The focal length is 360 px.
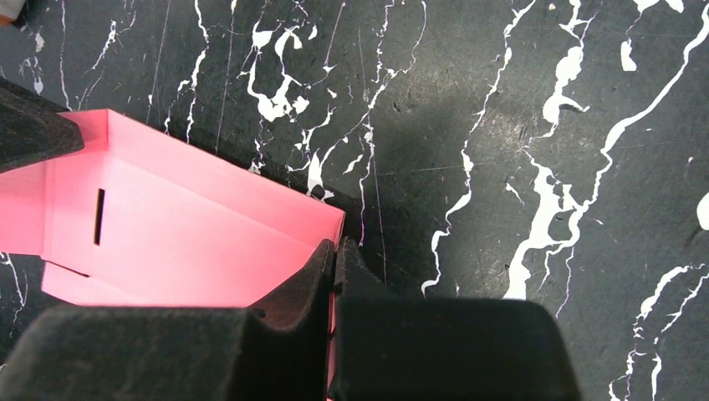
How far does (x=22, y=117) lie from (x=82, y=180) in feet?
0.188

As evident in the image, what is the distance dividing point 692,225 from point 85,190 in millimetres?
276

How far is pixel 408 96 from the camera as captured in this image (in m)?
0.153

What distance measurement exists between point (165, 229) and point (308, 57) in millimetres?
111

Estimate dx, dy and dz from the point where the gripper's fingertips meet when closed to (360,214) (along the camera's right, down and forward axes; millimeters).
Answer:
(10, -13, 18)

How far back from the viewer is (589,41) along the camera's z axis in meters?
0.135

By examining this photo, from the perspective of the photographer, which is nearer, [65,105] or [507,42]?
[507,42]

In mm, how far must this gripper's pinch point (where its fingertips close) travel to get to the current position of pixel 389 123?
58

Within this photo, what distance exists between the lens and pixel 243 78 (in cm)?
16.6

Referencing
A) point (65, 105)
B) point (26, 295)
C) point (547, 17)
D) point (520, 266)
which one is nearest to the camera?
point (547, 17)

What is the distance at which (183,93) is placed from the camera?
0.174m

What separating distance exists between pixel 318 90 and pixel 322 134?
1.9 cm

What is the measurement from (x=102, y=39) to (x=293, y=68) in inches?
3.99

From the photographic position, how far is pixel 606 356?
157mm

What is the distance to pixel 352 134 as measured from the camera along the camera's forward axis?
0.161 meters

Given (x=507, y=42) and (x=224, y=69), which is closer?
(x=507, y=42)

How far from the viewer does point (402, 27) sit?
148mm

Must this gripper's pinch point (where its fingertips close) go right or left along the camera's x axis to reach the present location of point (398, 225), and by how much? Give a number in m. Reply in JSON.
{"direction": "right", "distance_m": 0.027}

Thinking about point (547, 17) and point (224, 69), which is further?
point (224, 69)

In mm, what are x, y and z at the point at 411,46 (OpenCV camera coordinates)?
(23, -65, 148)

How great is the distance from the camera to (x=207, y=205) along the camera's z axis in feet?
0.582

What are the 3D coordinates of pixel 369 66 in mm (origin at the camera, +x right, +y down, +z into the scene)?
(6, -58, 153)

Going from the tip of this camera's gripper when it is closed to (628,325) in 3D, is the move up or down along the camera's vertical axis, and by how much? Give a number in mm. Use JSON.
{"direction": "down", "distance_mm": 34}

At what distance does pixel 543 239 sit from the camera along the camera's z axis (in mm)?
153

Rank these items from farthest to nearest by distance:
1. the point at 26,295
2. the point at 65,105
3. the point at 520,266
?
the point at 26,295 > the point at 65,105 > the point at 520,266

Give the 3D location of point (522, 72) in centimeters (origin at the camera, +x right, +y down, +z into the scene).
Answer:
(6.6, -5.2, 14.2)

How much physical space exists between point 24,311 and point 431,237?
0.259m
